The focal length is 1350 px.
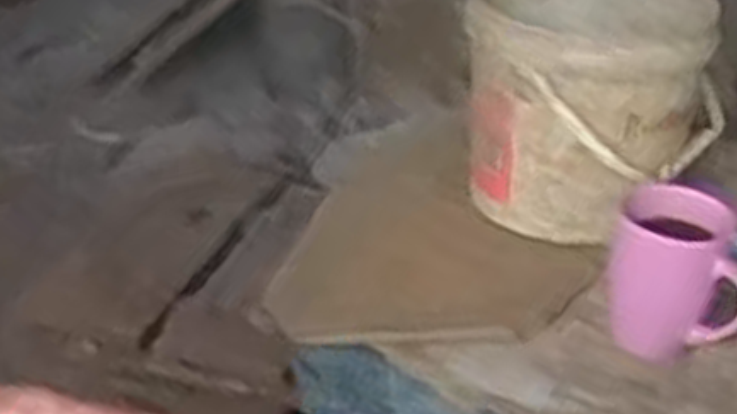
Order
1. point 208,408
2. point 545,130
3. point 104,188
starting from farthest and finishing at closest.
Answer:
point 104,188
point 208,408
point 545,130

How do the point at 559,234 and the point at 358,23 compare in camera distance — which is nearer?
the point at 559,234

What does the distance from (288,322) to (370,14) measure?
45.20 inches

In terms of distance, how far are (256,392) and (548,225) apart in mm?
496

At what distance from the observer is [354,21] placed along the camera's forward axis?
7.018ft

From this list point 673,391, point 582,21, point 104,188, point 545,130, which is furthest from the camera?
point 104,188

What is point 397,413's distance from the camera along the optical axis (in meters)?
0.950

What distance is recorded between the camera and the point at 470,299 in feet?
3.171

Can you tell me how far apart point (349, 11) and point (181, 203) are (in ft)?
2.051

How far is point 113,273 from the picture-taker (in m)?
1.542

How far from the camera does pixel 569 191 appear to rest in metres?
1.020

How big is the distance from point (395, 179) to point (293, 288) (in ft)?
0.430

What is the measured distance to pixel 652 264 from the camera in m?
0.885

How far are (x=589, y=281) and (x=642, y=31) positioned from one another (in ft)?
0.808

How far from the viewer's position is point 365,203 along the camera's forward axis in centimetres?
111.8

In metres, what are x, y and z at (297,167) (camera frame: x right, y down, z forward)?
(-0.107, -0.059, 2.063)

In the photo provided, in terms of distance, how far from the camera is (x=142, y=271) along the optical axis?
5.086 ft

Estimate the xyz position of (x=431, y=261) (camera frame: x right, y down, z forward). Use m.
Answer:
(0.047, 0.041, 1.006)

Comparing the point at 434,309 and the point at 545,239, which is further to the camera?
the point at 545,239

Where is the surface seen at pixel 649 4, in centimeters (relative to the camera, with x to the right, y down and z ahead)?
(22.8, -16.5, 109.0)

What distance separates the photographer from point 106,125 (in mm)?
2292

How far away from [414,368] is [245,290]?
670 mm

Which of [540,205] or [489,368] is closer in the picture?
[489,368]
